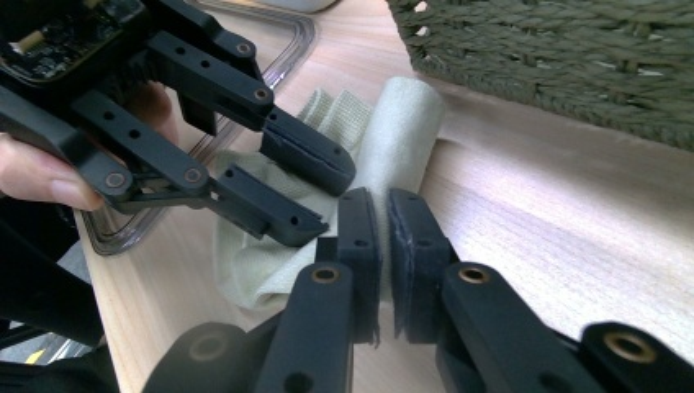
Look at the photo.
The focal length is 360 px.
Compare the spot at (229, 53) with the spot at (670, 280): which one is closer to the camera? The spot at (670, 280).
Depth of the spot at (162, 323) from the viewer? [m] 0.168 m.
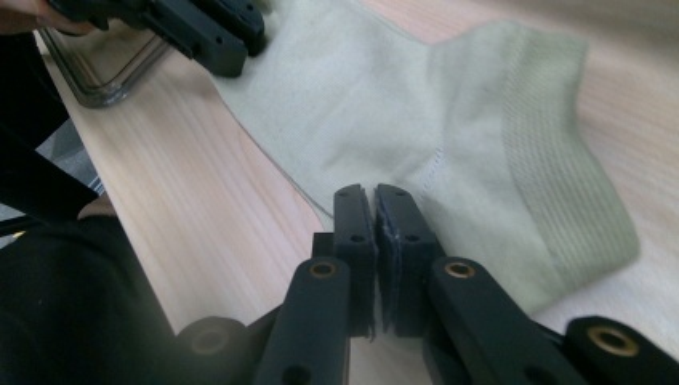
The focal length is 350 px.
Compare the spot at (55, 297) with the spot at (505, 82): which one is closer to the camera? The spot at (505, 82).
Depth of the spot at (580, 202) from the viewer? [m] 0.098 m.
